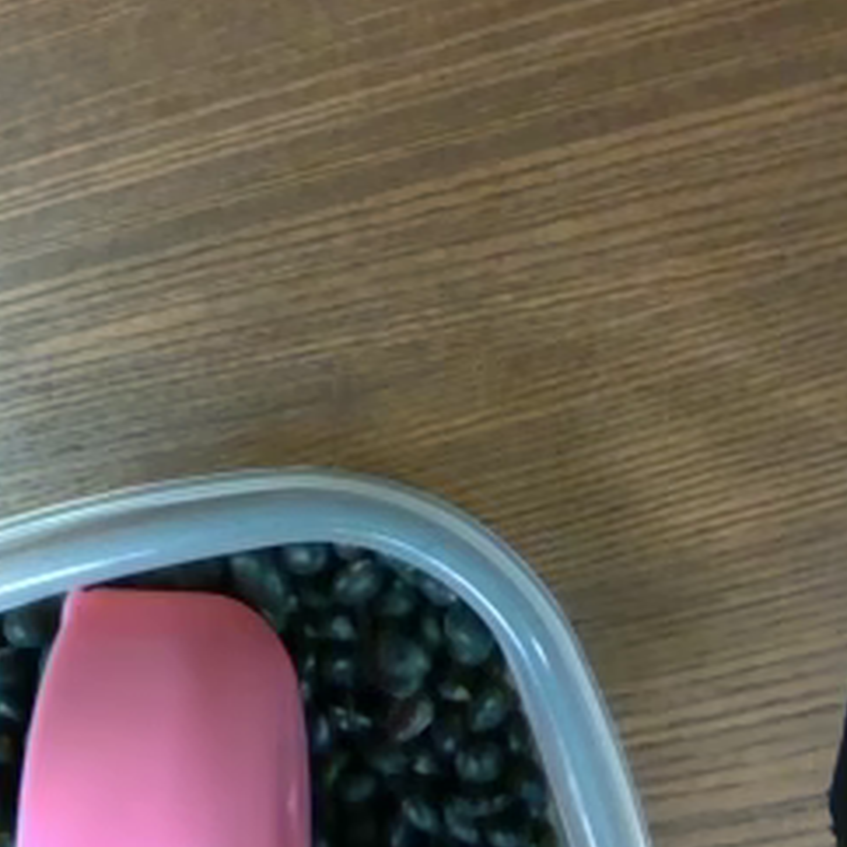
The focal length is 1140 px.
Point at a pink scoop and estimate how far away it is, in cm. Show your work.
Position in the image: (166, 764)
Edges: (26, 766), (306, 766)
Size in pixels = 306 − 26 = 280 px
Physical size ≈ 4.5 cm
Distance from the camera = focal length × physical size / size in pixels = 1140 × 4.5 / 280 = 18.3 cm
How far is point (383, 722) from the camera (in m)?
0.206
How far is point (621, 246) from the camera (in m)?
0.235
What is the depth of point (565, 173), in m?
0.237
